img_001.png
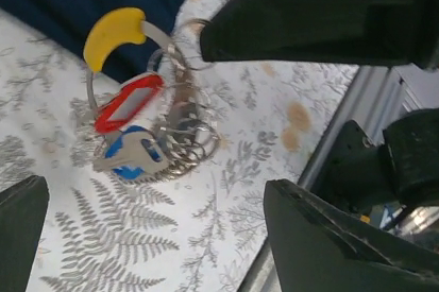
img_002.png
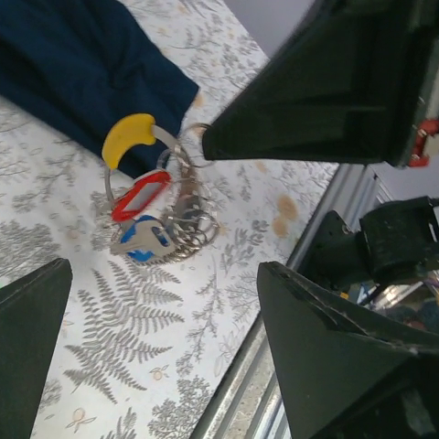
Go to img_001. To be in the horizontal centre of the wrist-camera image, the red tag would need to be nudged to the right.
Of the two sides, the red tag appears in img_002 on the left.
